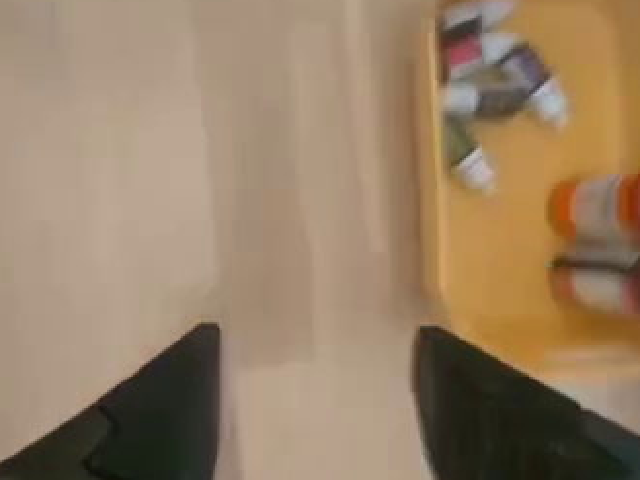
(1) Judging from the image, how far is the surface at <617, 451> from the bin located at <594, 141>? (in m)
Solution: 0.336
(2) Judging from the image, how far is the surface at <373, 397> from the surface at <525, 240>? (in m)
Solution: 0.121
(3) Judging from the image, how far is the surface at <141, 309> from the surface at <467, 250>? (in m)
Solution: 0.180
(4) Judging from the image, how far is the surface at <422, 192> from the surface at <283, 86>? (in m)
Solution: 0.092
